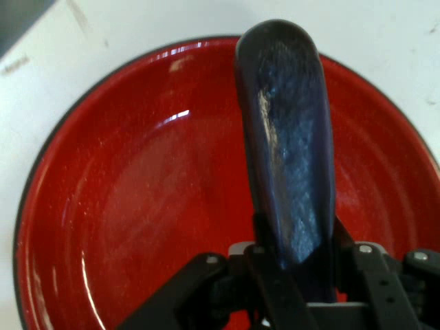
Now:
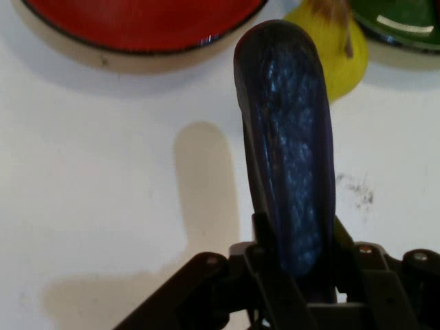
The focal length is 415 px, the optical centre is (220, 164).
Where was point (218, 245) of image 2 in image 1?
out of view
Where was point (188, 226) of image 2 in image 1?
out of view
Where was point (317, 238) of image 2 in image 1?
moved
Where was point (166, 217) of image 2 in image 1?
out of view
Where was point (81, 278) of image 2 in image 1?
out of view
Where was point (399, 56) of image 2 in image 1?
out of view
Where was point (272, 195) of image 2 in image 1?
moved
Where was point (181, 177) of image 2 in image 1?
out of view
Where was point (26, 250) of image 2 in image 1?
out of view
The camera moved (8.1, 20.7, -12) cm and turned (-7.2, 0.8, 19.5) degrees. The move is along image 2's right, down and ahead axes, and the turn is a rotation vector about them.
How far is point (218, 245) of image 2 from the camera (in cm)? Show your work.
In image 1: out of view, so can't triangulate
Depth by eye ≈ 32.8 cm
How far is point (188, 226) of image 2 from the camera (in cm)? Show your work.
In image 1: out of view, so can't triangulate
Depth by eye ≈ 33.0 cm
